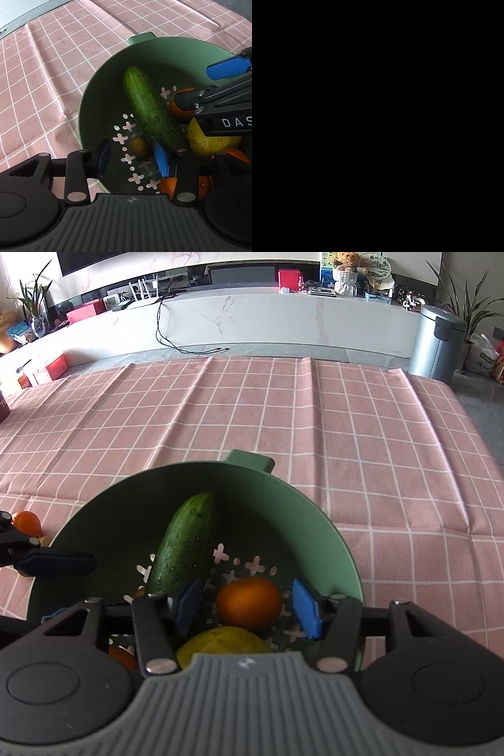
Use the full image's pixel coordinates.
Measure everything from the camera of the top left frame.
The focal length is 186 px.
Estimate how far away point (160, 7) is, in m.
0.40
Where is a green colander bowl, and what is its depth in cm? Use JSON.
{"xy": [106, 87], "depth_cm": 19.8}
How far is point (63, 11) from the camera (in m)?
0.42
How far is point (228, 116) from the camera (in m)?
0.09
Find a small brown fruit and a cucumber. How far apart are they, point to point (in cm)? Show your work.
Small brown fruit: pixel (138, 146), depth: about 20.7 cm
Cucumber: pixel (151, 107), depth: about 18.7 cm
Offset across the image: about 4.8 cm
Depth offset = 20.7 - 18.7 = 2.0 cm
Total distance = sqrt(offset across the image^2 + depth offset^2) = sqrt(4.8^2 + 2.0^2) = 5.2 cm
